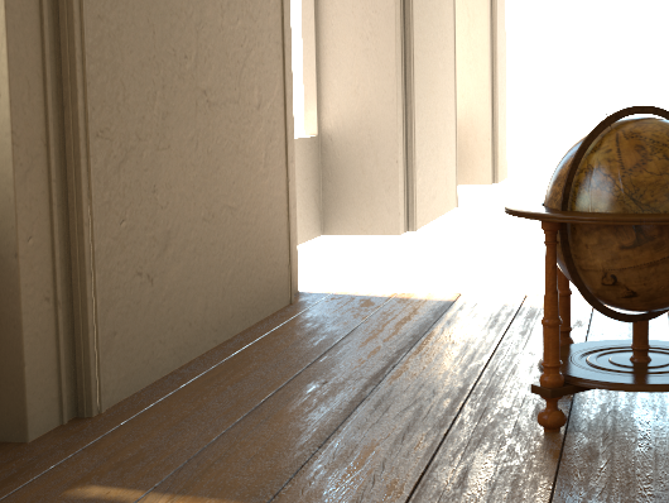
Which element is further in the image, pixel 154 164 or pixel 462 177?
pixel 462 177

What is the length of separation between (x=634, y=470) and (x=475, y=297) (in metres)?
4.11

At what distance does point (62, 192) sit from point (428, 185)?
8.83 m

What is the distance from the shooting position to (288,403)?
5.61 metres

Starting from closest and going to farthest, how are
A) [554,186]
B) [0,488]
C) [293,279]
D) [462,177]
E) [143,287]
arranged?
1. [0,488]
2. [554,186]
3. [143,287]
4. [293,279]
5. [462,177]

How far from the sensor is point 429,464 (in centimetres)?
462

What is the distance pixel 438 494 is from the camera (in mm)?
4228

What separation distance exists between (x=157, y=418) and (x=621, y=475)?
2247mm

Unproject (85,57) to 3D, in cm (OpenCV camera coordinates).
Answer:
(-116, -91, 536)

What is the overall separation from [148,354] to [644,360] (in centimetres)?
261

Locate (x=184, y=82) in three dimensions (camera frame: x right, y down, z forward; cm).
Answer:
(-85, -97, 651)

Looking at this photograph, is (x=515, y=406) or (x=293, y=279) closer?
(x=515, y=406)

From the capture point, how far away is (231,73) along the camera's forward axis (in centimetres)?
723

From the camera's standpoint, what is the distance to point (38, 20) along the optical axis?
5150 mm

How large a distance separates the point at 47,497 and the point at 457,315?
3921 millimetres

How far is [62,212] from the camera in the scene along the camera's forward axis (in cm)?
539

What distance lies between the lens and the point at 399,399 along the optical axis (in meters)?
5.59

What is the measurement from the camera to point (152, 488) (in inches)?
175

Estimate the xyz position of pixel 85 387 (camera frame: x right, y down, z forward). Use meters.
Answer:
(-1.18, 0.64, 5.50)

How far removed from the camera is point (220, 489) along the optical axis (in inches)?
173

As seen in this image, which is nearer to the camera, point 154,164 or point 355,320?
point 154,164

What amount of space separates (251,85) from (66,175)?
2.45 m

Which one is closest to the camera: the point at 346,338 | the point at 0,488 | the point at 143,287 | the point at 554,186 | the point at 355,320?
the point at 0,488
